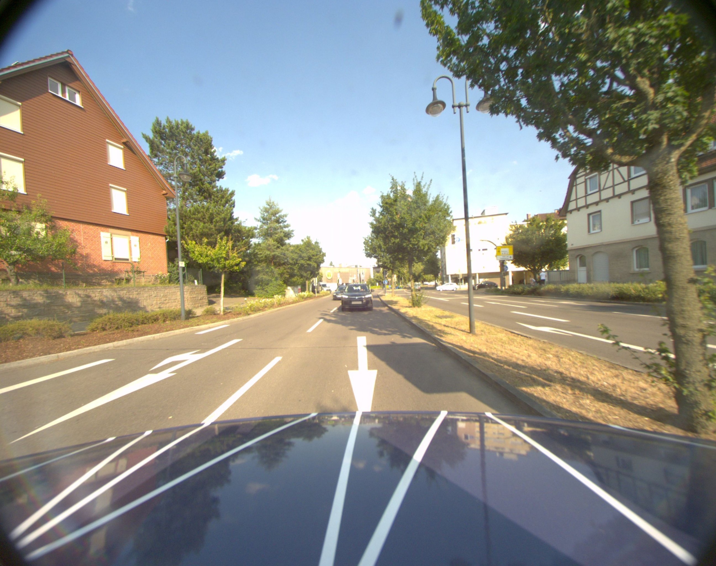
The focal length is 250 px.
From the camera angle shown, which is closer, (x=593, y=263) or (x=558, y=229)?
(x=593, y=263)

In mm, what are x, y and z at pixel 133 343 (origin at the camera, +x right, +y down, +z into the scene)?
(-6706, 1706, 7459)

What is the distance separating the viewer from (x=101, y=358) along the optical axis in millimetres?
6295

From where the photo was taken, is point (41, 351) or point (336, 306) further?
point (336, 306)

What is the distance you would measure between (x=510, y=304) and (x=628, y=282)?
771 centimetres

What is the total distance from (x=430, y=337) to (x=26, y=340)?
1118 cm

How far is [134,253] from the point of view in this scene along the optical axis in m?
16.9

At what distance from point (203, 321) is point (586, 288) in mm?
22544

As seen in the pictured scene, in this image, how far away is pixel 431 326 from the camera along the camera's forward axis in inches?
343

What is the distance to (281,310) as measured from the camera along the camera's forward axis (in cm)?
1707

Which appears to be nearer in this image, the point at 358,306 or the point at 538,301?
the point at 358,306

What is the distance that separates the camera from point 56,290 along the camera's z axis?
11489 mm

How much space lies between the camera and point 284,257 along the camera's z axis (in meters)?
28.0

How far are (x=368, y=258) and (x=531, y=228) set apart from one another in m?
19.5

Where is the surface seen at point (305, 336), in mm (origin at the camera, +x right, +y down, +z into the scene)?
(-1766, 1680, 8300)

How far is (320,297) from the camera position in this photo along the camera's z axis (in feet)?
100

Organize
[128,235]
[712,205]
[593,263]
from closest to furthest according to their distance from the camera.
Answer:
[712,205] → [128,235] → [593,263]

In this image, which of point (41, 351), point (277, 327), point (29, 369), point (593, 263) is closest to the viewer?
point (29, 369)

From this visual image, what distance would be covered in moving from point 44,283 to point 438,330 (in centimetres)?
1933

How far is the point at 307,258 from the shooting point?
2664 centimetres

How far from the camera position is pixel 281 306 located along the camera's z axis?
18.5 metres

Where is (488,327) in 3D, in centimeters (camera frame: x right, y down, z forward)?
(459, 148, 897)

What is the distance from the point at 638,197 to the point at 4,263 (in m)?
34.7
